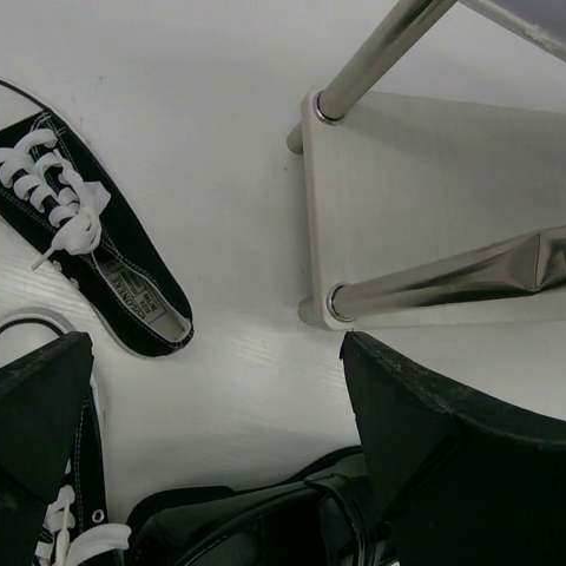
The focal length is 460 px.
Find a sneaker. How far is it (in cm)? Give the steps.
Location: (33, 170)
Edges: (29, 242), (113, 181)
Size in pixels = √((113 − 29)² + (242 − 181)²) = 104 px
Actual size ≈ 7.6 cm
Depth = focal length × actual size ÷ size in pixels = 460 × 7.6 ÷ 104 = 33.6 cm
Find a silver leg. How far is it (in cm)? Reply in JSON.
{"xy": [410, 18], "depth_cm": 26.0}
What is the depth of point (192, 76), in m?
0.412
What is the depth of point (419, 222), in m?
0.381
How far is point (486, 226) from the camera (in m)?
0.400
